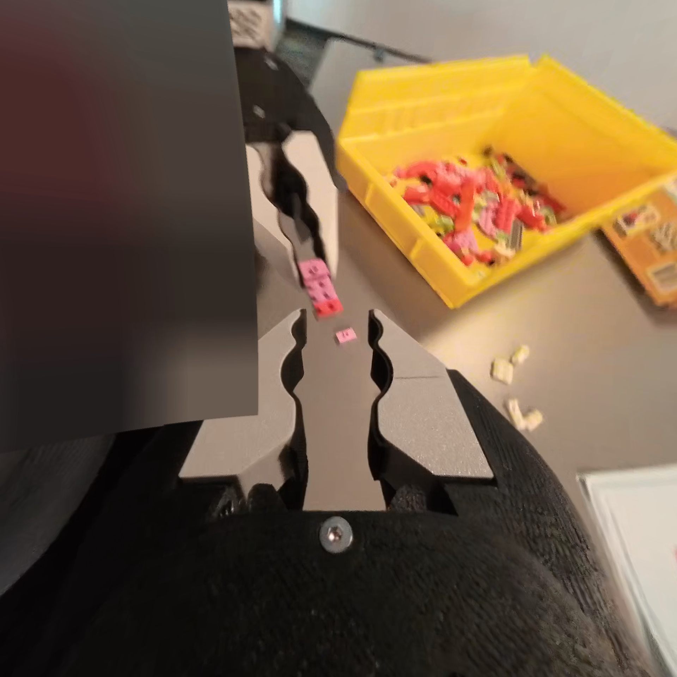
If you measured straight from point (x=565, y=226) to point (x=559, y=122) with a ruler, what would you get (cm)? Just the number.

27.6

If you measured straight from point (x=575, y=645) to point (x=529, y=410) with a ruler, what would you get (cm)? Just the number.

24.1

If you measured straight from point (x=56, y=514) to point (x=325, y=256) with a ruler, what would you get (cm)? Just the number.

26.5

